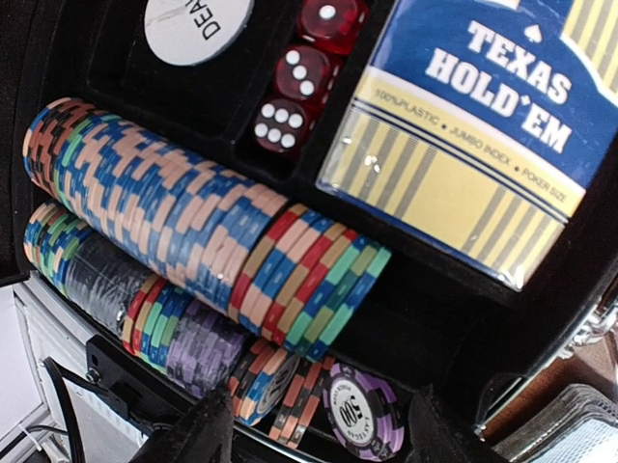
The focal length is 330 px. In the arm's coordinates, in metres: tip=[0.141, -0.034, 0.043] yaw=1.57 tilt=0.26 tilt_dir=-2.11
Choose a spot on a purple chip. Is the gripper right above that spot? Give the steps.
Purple chip: pixel (362, 413)
Going straight down, the gripper lands at: (328, 385)
Gap right in the picture: about 0.012 m
Gap up in the picture: about -0.010 m
Picture right, in the arm's axes = (cos(yaw), sin(yaw)) = (cos(1.57), sin(1.57)) = (0.001, 1.000)
Picture up, in the arm's axes = (-sin(yaw), cos(yaw)) = (-1.000, 0.001)
Move = gap right * picture right + gap up * picture up = 0.012 * (0.001, 1.000) + (-0.010) * (-1.000, 0.001) = (0.010, 0.012) m
Goal = tip + move = (0.141, -0.034) + (0.010, 0.012) = (0.151, -0.022) m
Length of the move = sqrt(0.010^2 + 0.012^2) = 0.016 m
Lined up (within 0.02 m)? 0.016 < 0.02, so yes
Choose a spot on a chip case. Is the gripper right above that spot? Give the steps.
Chip case: pixel (435, 328)
Going straight down, the gripper lands at: (328, 385)
Gap right in the picture: about 0.035 m
Gap up in the picture: about 0.014 m
Picture right, in the arm's axes = (cos(yaw), sin(yaw)) = (cos(1.57), sin(1.57)) = (0.001, 1.000)
Picture up, in the arm's axes = (-sin(yaw), cos(yaw)) = (-1.000, 0.001)
Move = gap right * picture right + gap up * picture up = 0.035 * (0.001, 1.000) + 0.014 * (-1.000, 0.001) = (-0.014, 0.035) m
Goal = tip + move = (0.141, -0.034) + (-0.014, 0.035) = (0.127, 0.001) m
Length of the move = sqrt((-0.014)^2 + 0.035^2) = 0.038 m
Lined up (within 0.02 m)? 0.038 >= 0.02, so no
